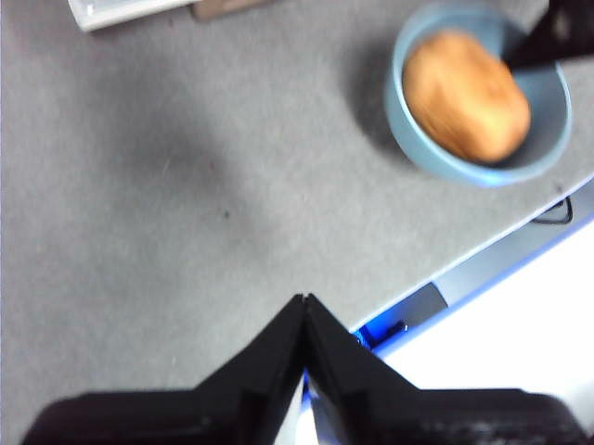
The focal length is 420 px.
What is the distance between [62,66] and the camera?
288mm

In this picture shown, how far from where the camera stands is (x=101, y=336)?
26.0 centimetres

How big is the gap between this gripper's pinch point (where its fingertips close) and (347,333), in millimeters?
24

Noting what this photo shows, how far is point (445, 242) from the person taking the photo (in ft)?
1.029

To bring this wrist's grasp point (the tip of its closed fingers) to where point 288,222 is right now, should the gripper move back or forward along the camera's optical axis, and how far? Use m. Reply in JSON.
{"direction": "forward", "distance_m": 0.172}

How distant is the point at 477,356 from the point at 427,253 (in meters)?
0.085

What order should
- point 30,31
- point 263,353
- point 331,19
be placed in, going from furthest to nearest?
point 331,19 > point 30,31 > point 263,353

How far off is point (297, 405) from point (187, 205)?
0.662 feet

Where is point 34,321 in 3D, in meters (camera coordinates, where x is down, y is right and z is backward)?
(0.059, -0.162, -0.255)

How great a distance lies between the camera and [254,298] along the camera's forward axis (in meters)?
0.281

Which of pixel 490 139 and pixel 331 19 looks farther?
pixel 331 19

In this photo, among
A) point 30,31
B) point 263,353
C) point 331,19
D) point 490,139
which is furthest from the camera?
point 331,19

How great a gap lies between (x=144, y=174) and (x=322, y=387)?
0.232 meters

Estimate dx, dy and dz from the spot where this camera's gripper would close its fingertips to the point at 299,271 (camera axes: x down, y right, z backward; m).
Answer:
(0.004, -0.004, -0.167)

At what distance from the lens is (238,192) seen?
293mm

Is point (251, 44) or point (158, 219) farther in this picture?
point (251, 44)

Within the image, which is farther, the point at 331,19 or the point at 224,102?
the point at 331,19

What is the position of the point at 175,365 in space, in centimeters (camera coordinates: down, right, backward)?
(8.9, -8.0, -26.4)

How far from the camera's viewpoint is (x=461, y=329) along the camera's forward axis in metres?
0.311

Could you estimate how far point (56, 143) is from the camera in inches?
10.90

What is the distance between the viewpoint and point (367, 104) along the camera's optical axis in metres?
0.325

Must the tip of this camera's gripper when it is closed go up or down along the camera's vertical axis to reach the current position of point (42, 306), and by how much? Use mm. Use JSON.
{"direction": "down", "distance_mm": 21}

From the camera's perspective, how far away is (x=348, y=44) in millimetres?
332

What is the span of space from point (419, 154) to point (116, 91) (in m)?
0.210

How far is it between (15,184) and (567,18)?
13.58 inches

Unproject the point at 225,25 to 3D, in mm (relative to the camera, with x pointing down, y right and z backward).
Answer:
(-148, -59, -316)
